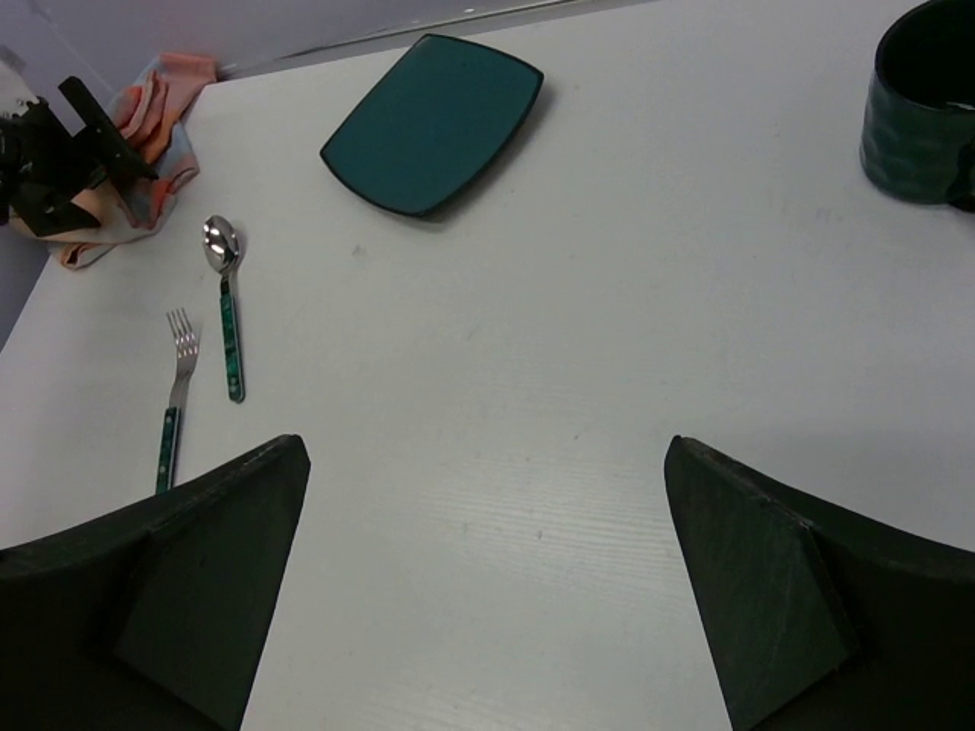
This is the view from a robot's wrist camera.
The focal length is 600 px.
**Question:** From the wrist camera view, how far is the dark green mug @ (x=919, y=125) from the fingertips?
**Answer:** 33 cm.

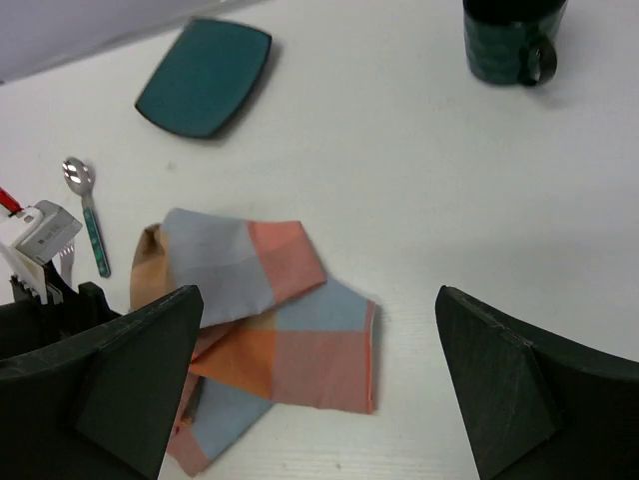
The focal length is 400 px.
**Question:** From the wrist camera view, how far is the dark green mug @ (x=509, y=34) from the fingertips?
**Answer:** 33 cm.

